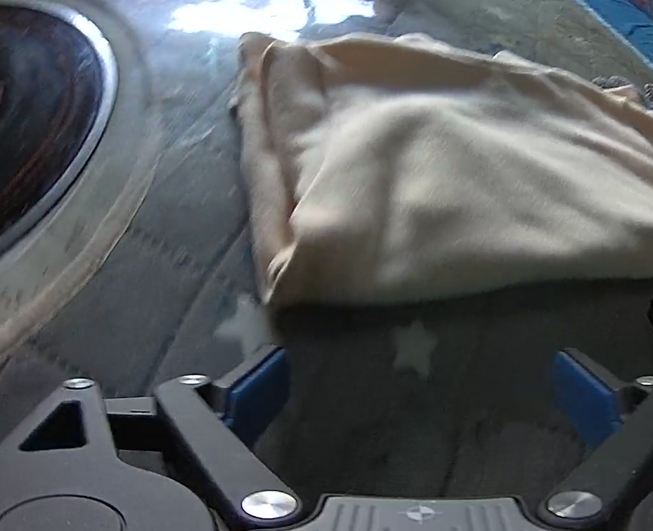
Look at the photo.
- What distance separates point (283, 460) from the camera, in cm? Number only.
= 15.8
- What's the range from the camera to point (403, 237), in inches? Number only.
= 7.5
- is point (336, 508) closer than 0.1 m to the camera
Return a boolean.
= True
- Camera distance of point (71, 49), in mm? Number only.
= 257
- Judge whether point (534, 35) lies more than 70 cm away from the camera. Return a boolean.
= False
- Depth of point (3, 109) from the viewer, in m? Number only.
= 0.223
